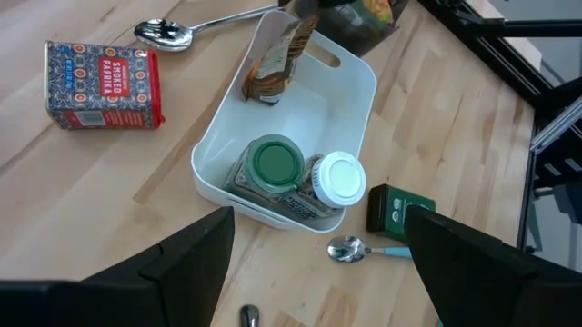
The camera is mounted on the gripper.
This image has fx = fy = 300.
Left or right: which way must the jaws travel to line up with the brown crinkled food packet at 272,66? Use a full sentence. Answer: From the hand's current position, the brown crinkled food packet at 272,66 is to the left.
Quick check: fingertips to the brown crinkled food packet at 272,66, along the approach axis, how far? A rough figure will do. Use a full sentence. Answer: Projected onto the approach axis, the distance from the fingertips to the brown crinkled food packet at 272,66 comes to 9 inches.
